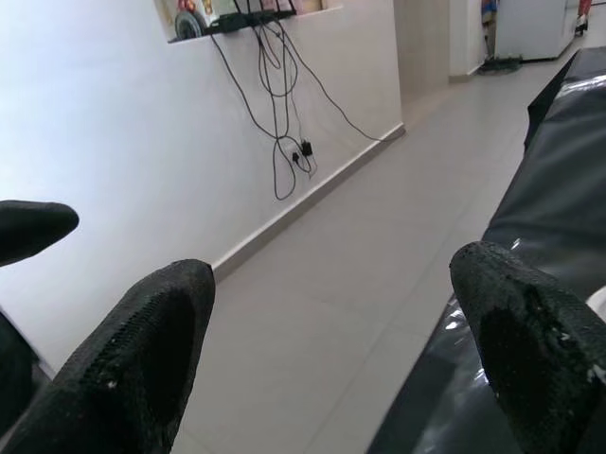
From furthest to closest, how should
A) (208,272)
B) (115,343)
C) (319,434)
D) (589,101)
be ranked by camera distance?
(319,434)
(589,101)
(208,272)
(115,343)

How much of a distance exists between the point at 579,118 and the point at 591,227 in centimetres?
14.2

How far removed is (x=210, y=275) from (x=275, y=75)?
1386mm

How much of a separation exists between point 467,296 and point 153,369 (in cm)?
7.0

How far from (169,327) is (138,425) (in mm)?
16

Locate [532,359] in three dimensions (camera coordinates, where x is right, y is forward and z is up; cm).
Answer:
(4.0, 6.7, -2.4)

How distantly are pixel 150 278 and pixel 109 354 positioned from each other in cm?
4.8

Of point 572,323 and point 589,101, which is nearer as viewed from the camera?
point 572,323

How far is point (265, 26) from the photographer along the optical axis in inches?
52.66

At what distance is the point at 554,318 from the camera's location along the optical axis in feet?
0.212

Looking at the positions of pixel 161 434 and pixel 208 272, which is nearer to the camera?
pixel 161 434

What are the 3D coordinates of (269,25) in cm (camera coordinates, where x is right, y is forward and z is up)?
(-11.8, 134.7, 69.2)

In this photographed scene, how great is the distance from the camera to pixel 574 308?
0.065m

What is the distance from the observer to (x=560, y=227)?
251mm

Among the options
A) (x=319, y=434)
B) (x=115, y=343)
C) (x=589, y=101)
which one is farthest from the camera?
(x=319, y=434)

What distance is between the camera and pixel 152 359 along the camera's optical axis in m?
0.065

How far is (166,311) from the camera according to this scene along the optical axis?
7.1 centimetres

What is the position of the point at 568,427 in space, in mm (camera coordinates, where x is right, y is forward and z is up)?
(52, 75, -40)

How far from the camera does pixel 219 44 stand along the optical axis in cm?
122.6

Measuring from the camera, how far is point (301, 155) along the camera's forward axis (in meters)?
1.619

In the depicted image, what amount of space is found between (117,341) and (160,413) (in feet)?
0.055

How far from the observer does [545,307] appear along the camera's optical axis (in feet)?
0.216
